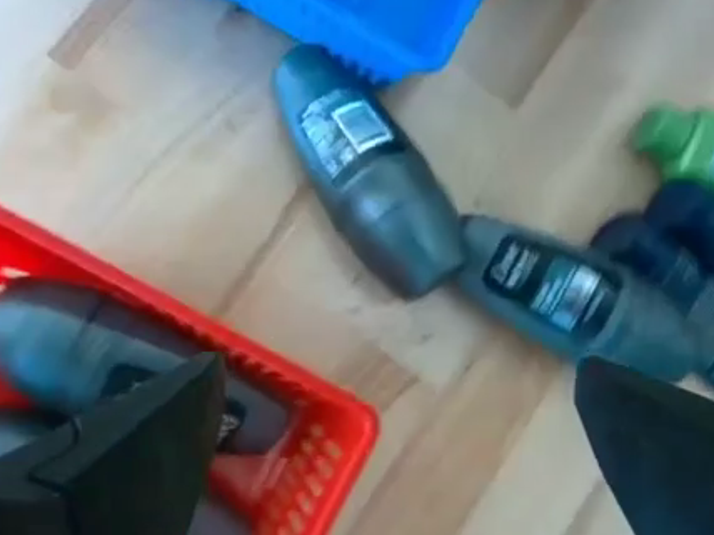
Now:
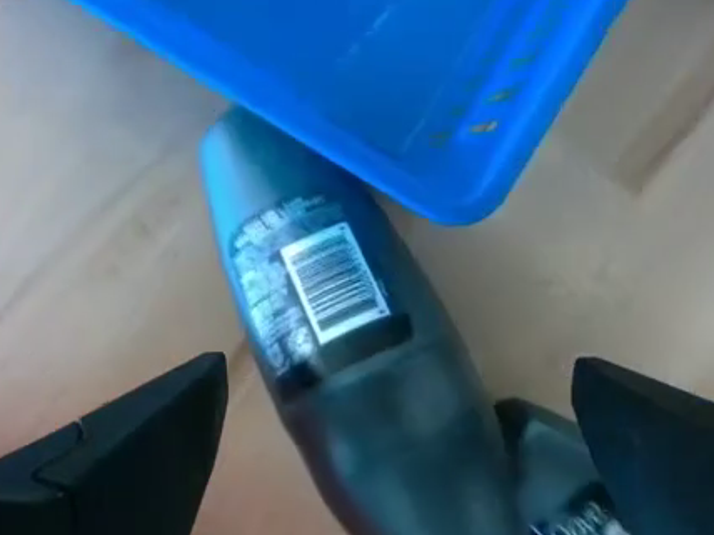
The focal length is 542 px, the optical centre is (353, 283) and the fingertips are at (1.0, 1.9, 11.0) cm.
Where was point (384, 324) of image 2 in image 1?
[389, 143]
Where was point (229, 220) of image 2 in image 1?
[295, 107]
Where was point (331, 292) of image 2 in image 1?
[361, 129]
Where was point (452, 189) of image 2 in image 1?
[419, 46]
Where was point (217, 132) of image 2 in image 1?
[284, 63]
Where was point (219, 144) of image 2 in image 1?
[285, 69]
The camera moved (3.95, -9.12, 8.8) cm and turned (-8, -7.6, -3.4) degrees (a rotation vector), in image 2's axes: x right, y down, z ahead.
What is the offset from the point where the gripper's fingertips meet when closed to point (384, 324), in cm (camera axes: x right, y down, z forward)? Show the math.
Same point in image 1: (389, 143)
Lens distortion: small
With the camera's turn undone = (389, 143) rotated by (8, 7.6, 3.4) degrees = (477, 60)
Disparity in y = 60 - 324 = -264 px
Pixels from centre = 60 - 283 = -223 px
Depth = (focal length · move down - pixels from centre · move ahead) / disparity = (542 · (-9.12) - (-223) · 8.8) / (-264) = (-4943.04 - (-1962.4)) / (-264) = -2980.64 / (-264) = 11.3 cm
Right of the camera = (x - centre x) · depth / focal length = (384 - 353) · 11.3 / 542 = 0.6 cm
Down from the camera = (y - centre y) · depth / focal length = (324 - 283) · 11.3 / 542 = 0.9 cm
From the fingertips = (right, down, depth) - fingertips = (0.6, 0.9, 11.3) - (1.0, 1.9, 11.0) = (-0.4, -1.0, 0.3) cm
Is that point where the fingertips would close? maybe
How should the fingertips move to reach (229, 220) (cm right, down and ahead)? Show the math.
Same point in image 1: (295, 107)
Lens distortion: small
With the camera's turn undone = (295, 107) rotated by (8, 7.6, 3.4) degrees = (379, 18)
Disparity in y = 18 - 220 = -202 px
Pixels from centre = 18 - 283 = -265 px
Depth = (focal length · move down - pixels from centre · move ahead) / disparity = (542 · (-9.12) - (-265) · 8.8) / (-202) = (-4943.04 - (-2332)) / (-202) = -2611.04 / (-202) = 12.9 cm
Right of the camera = (x - centre x) · depth / focal length = (229 - 353) · 12.9 / 542 = -3.0 cm
Down from the camera = (y - centre y) · depth / focal length = (220 - 283) · 12.9 / 542 = -1.5 cm
From the fingertips = (right, down, depth) - fingertips = (-3.0, -1.5, 12.9) - (1.0, 1.9, 11.0) = (-4.0, -3.4, 1.9) cm
Is that point where the fingertips would close? no
